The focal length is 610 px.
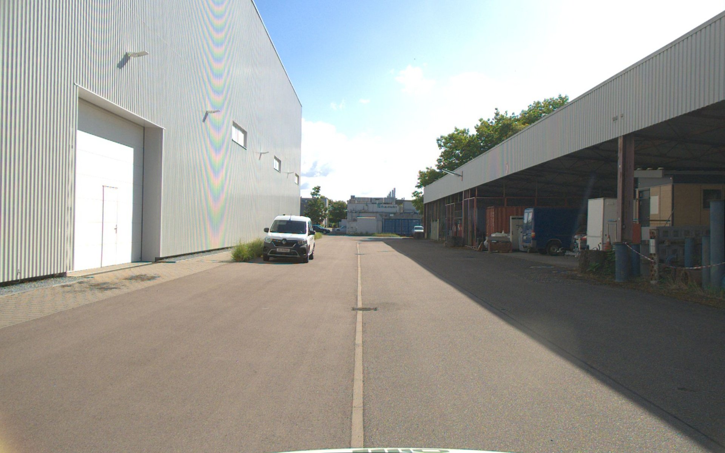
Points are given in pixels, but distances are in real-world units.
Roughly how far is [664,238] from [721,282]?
3.01m

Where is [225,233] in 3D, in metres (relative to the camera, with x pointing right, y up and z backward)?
(-7.27, -0.49, -31.14)

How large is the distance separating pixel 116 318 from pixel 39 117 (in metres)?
5.80

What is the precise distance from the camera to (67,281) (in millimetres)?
13694

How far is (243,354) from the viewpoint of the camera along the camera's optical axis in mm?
7267

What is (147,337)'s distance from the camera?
26.2 ft

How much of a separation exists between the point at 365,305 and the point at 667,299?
6046mm

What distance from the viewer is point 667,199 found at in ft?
62.0

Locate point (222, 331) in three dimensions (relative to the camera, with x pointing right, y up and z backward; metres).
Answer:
(-2.09, -1.48, -8.72)

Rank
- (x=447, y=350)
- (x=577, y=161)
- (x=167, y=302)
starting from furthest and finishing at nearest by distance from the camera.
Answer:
(x=577, y=161) > (x=167, y=302) > (x=447, y=350)

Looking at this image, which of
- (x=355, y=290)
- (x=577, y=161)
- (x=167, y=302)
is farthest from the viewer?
(x=577, y=161)

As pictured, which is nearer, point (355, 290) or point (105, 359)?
point (105, 359)

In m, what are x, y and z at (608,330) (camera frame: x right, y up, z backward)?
(3.43, -1.47, -8.71)

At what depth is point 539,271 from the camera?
1941cm

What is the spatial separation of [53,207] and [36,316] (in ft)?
17.0

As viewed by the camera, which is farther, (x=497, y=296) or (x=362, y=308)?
(x=497, y=296)

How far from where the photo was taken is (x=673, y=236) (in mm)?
16139

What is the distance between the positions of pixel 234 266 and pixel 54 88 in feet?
28.9

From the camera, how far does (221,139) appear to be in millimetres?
29722

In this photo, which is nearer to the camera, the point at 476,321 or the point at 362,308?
the point at 476,321

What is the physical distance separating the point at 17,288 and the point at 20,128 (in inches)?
119

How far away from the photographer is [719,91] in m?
12.8

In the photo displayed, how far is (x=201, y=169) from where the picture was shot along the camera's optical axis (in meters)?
26.0
